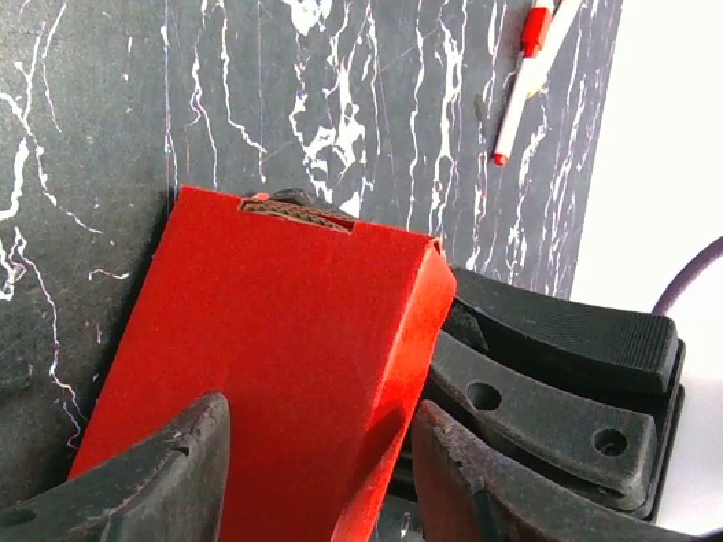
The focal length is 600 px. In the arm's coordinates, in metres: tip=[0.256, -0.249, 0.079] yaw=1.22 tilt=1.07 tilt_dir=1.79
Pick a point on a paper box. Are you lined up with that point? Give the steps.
Paper box: at (294, 312)
Spot straight below the gripper: (318, 401)
Offset right in the picture ≈ 0.004 m
Offset up in the picture ≈ 0.021 m
Picture right, in the arm's axes = (cos(yaw), sin(yaw)) = (cos(1.22), sin(1.22)) = (0.344, 0.939)
Picture up, in the arm's axes = (-sin(yaw), cos(yaw)) = (-0.939, 0.344)
Move = offset right × picture right + offset up × picture up = 0.004 × (0.344, 0.939) + 0.021 × (-0.939, 0.344) = (-0.018, 0.011) m
New position = tip + move = (0.256, -0.249) + (-0.018, 0.011) = (0.238, -0.238) m
Length of the move = √((-0.018)² + 0.011²) = 0.021 m
Lined up (within 0.02 m)? 0.021 ≥ 0.02, so no
